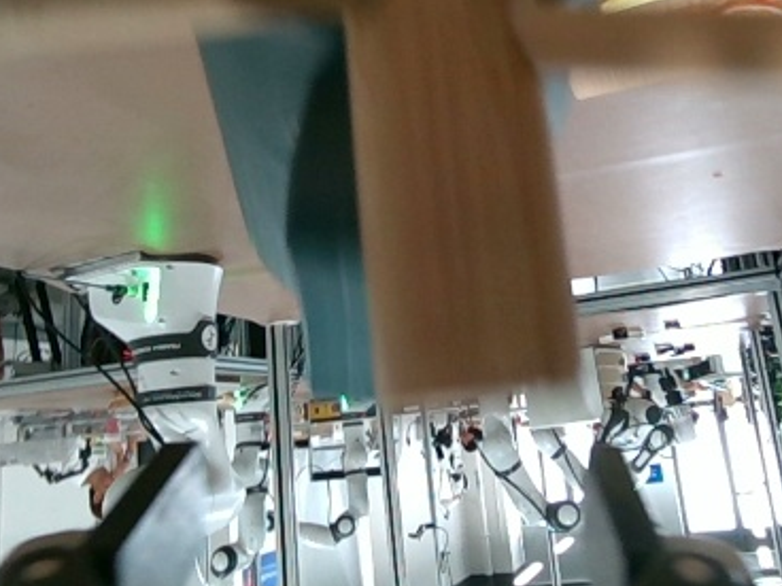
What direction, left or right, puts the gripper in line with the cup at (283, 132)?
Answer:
left
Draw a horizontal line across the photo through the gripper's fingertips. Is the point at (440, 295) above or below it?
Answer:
above
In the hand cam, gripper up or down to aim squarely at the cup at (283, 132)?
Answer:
up
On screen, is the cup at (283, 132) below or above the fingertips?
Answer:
above
